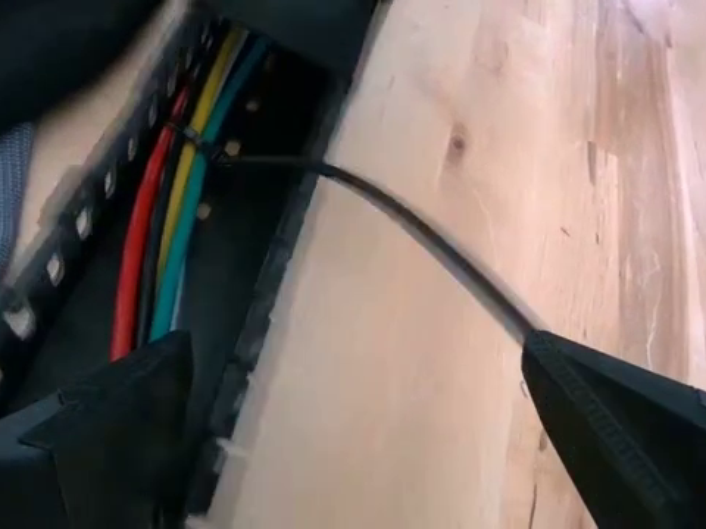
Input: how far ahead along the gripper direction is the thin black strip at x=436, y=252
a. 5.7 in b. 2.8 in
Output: b.
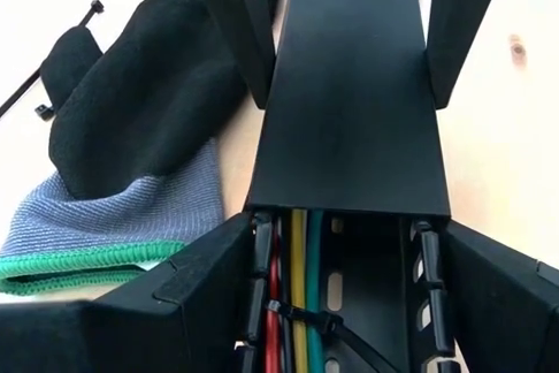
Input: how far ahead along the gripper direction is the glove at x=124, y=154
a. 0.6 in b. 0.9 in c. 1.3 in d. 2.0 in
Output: d.
